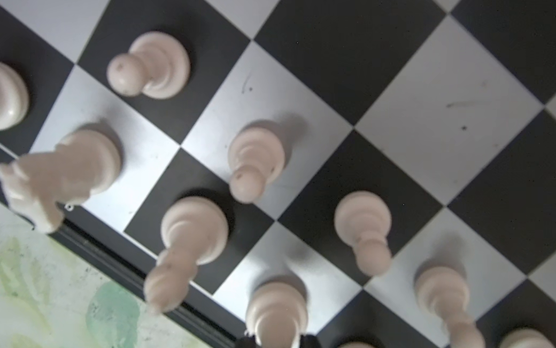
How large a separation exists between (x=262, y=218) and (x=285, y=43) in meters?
0.049

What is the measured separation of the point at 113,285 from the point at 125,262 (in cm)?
3.7

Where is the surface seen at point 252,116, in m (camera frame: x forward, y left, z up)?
(0.100, 0.007, 0.015)

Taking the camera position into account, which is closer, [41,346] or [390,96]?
[390,96]

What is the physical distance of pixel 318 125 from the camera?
0.100 metres

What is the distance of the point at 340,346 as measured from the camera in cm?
12.7

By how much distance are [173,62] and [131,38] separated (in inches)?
0.62

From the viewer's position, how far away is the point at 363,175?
0.104m

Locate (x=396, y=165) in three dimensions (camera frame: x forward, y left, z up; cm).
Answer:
(10.3, -3.4, 0.2)

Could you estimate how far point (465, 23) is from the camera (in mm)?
89

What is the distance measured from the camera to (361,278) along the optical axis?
0.117 metres

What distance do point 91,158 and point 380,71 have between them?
8.2cm

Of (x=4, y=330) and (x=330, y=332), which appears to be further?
(x=4, y=330)

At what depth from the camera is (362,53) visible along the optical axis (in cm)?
9.3

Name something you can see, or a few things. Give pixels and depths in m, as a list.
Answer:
- black-and-silver chessboard [495,32]: 0.089 m

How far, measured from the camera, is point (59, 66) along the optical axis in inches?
3.88

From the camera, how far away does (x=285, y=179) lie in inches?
4.18

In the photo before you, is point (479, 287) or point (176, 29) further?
point (479, 287)
